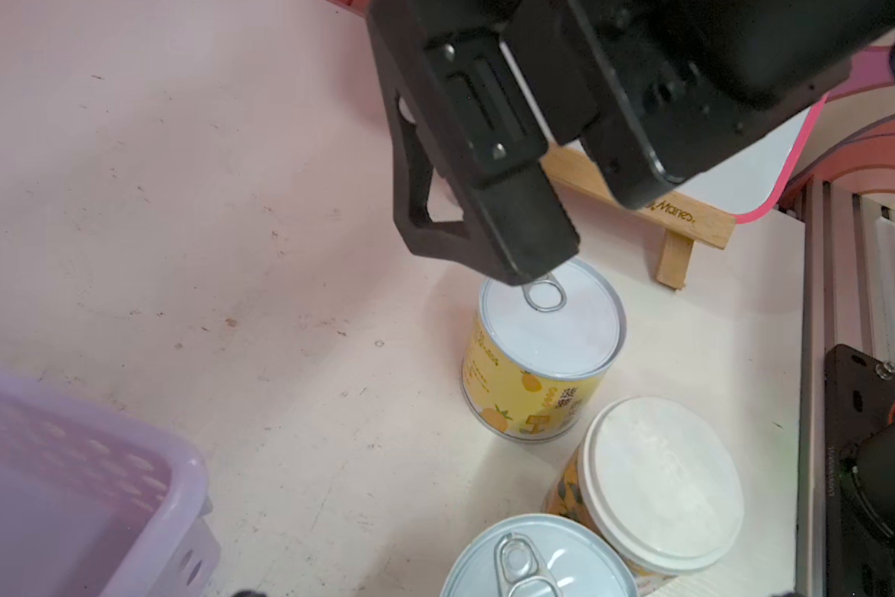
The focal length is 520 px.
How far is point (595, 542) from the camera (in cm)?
18.8
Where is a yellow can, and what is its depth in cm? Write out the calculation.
Position in the image: (546, 344)
Edge pixels: (488, 424), (584, 263)
Size in pixels = √((584 − 488)² + (424 − 263)²) = 187 px
True size ≈ 9.1 cm
Depth = focal length × true size / size in pixels = 520 × 9.1 / 187 = 25.3 cm
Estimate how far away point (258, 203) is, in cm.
32.2
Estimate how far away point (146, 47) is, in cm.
38.1
